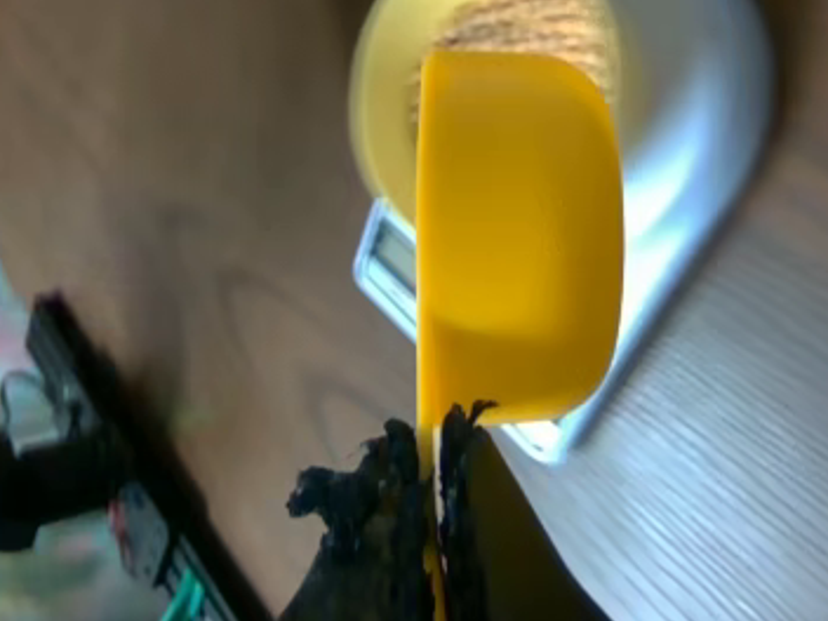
Input: Stitching this image onto the right end of a panorama, would the white scale located at (690, 118) sit nearer the stitch line than the far edge?
Output: no
Input: To back away from the white scale located at (690, 118), should the gripper move toward the right or left side of the image?
Output: left
